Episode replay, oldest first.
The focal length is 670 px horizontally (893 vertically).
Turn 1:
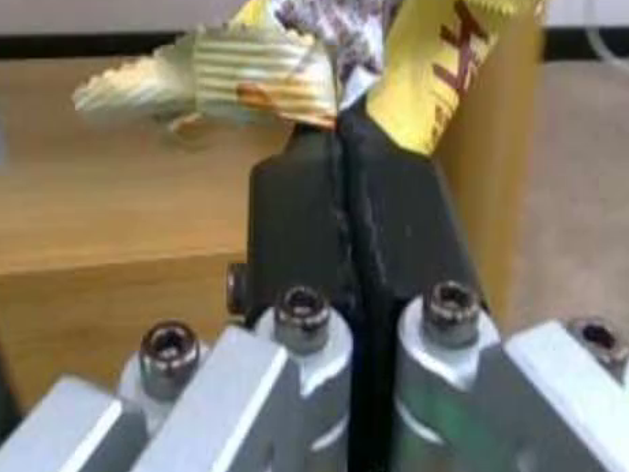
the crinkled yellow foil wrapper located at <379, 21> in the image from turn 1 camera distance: 5.7 in
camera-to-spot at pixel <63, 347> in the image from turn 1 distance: 19.8 in
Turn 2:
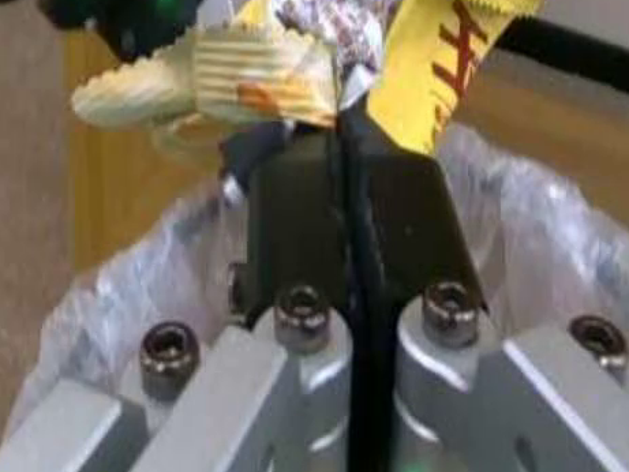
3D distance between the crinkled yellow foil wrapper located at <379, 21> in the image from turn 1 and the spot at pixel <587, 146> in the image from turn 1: 34.7 in
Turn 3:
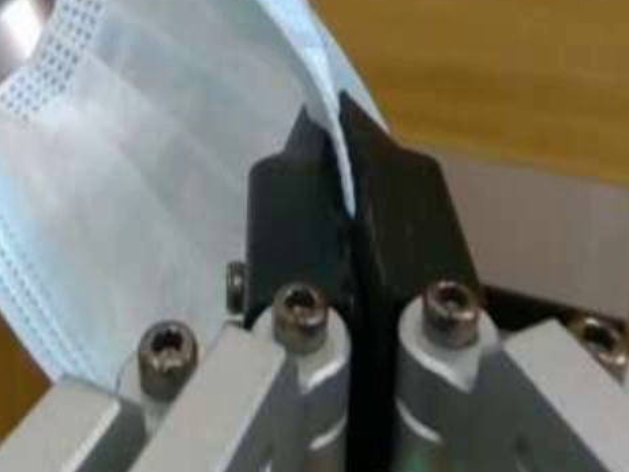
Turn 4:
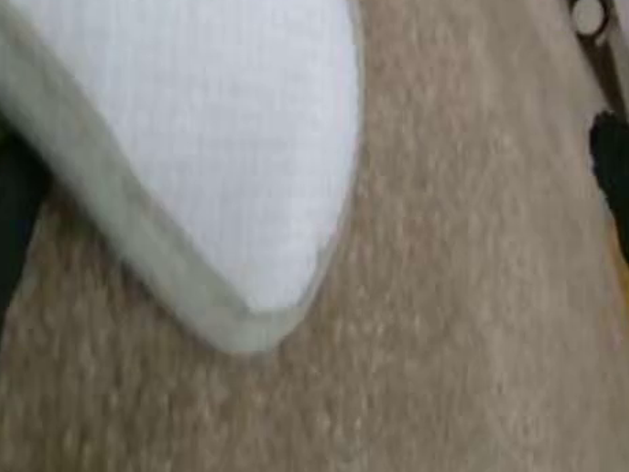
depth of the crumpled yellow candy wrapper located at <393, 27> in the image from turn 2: 5.9 in
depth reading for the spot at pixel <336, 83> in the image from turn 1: 5.5 in
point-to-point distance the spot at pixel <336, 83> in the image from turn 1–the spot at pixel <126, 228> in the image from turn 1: 16.3 in
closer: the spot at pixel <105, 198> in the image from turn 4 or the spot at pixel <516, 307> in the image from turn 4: The spot at pixel <105, 198> in the image from turn 4
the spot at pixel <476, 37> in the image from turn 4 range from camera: 15.9 in
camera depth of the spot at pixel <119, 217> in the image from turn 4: 4.5 in
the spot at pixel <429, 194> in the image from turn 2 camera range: 4.7 in
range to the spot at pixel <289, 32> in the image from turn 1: 5.4 in
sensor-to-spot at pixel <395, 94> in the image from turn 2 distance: 5.8 in
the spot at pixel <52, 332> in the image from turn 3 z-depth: 6.0 in
